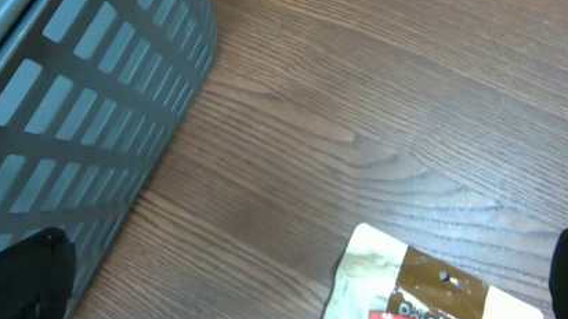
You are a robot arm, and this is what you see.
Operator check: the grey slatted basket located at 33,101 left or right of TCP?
left

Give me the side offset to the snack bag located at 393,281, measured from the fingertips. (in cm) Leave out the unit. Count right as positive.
6.7

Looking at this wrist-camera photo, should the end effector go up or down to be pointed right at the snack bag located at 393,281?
down

